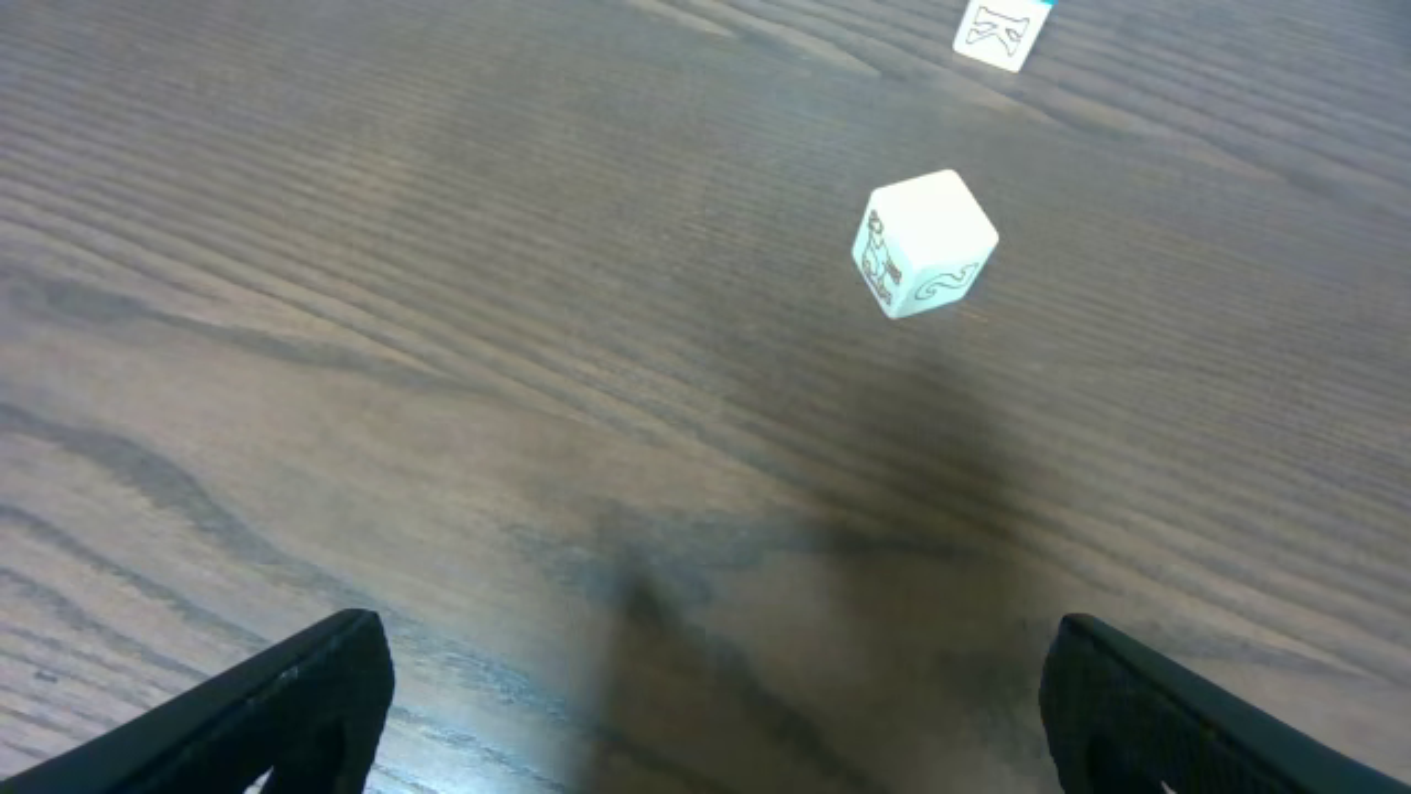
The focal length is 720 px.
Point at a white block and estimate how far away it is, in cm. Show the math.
Pixel: (929, 239)
Edge pixels: (858, 263), (988, 220)
Size in the image = sqrt((988 - 858)**2 + (263 - 220)**2) = 137 px
Physical size ~ 4.0 cm
Depth = focal length * physical size / size in the image = 720 * 4.0 / 137 = 21.0 cm
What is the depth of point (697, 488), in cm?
20.2
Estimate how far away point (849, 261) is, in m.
0.239
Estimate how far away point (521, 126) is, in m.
0.258
